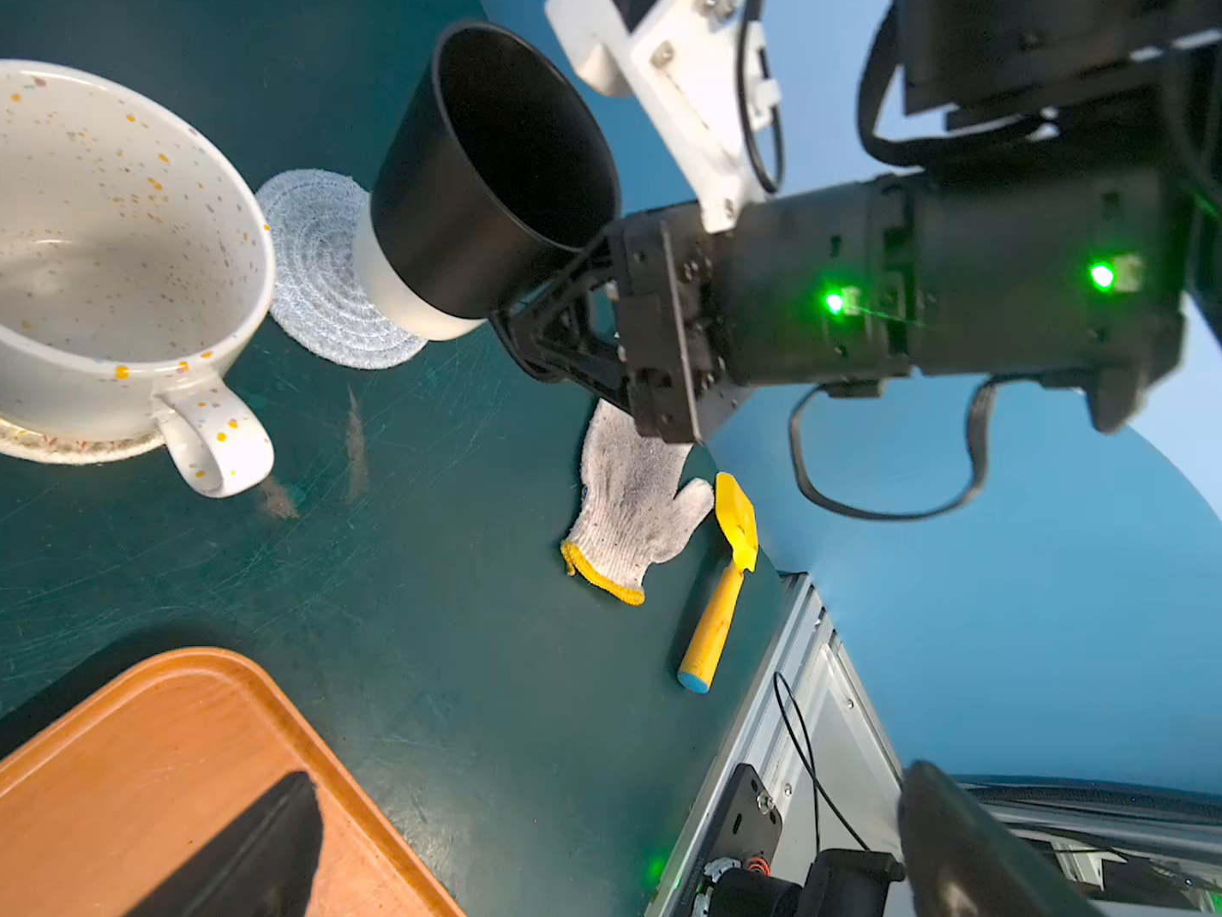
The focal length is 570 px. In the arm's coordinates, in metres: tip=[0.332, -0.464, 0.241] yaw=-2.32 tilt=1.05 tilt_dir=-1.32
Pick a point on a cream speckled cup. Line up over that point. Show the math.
Cream speckled cup: at (68, 222)
Where the gripper would land: (239, 729)
Gap right in the image ≈ -0.098 m
Gap up in the image ≈ 0.174 m
Image right, in the arm's axes = (cos(yaw), sin(yaw)) = (cos(-2.32), sin(-2.32)) = (-0.681, -0.732)
Image up, in the arm's axes = (-sin(yaw), cos(yaw)) = (0.732, -0.681)
Move = gap right · image right + gap up · image up = -0.098 · (-0.681, -0.732) + 0.174 · (0.732, -0.681) = (0.194, -0.047) m
Goal = tip + move = (0.332, -0.464) + (0.194, -0.047) = (0.526, -0.511) m
Length of the move = √(0.194² + (-0.047)²) = 0.200 m
Lined up before the move (within 0.02 m)? 0.200 ≥ 0.02, so no
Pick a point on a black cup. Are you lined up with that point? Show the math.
Black cup: at (452, 182)
Where the gripper would land: (239, 729)
Gap right in the image ≈ -0.001 m
Gap up in the image ≈ 0.171 m
Image right, in the arm's axes = (cos(yaw), sin(yaw)) = (cos(-2.32), sin(-2.32)) = (-0.681, -0.732)
Image up, in the arm's axes = (-sin(yaw), cos(yaw)) = (0.732, -0.681)
Move = gap right · image right + gap up · image up = -0.001 · (-0.681, -0.732) + 0.171 · (0.732, -0.681) = (0.126, -0.116) m
Goal = tip + move = (0.332, -0.464) + (0.126, -0.116) = (0.458, -0.580) m
Length of the move = √(0.126² + (-0.116)²) = 0.171 m
Lined up (within 0.02 m)? 0.171 ≥ 0.02, so no
